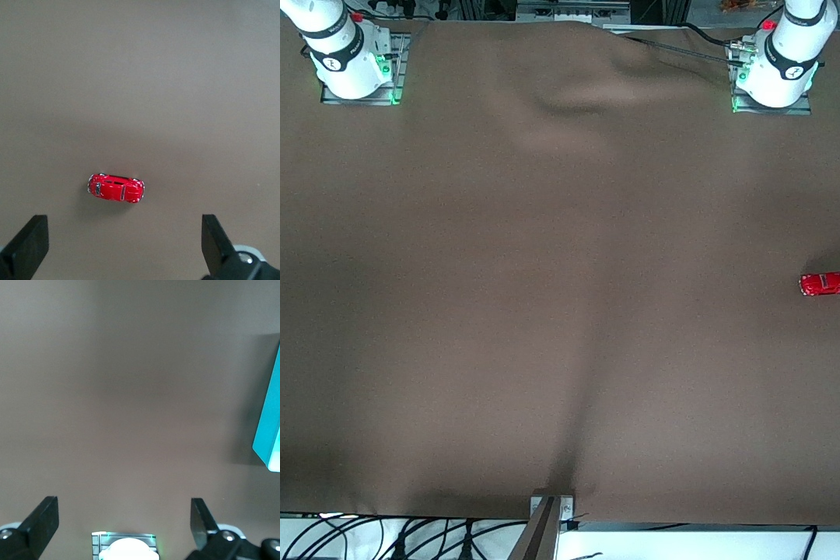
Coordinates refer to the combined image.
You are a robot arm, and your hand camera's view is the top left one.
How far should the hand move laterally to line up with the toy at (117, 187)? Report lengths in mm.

38 mm left

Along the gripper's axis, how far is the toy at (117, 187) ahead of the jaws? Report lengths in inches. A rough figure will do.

13 in

